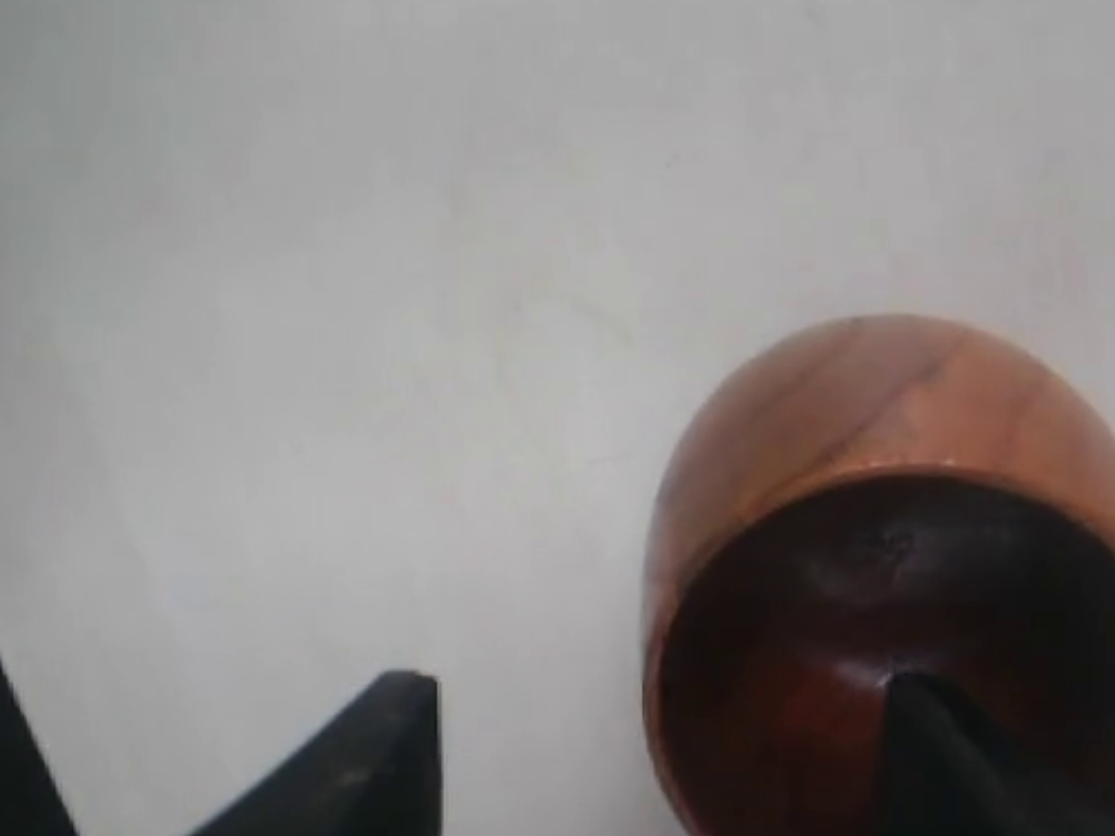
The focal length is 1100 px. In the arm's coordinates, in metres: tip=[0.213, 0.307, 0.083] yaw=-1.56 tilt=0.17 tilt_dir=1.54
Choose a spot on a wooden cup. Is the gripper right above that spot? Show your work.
Wooden cup: at (895, 529)
Where the gripper would land: (716, 565)
Error right in the picture ≈ 0.026 m
Error up in the picture ≈ 0.004 m
Picture right, in the arm's axes = (cos(yaw), sin(yaw)) = (cos(-1.56), sin(-1.56)) = (0.011, -1.000)
Picture up, in the arm's axes = (-sin(yaw), cos(yaw)) = (1.000, 0.011)
Move = error right × picture right + error up × picture up = 0.026 × (0.011, -1.000) + 0.004 × (1.000, 0.011) = (0.004, -0.026) m
Goal = tip + move = (0.213, 0.307) + (0.004, -0.026) = (0.217, 0.281) m
Length of the move = √(0.004² + (-0.026)²) = 0.026 m
Lined up (within 0.02 m)? 0.026 ≥ 0.02, so no
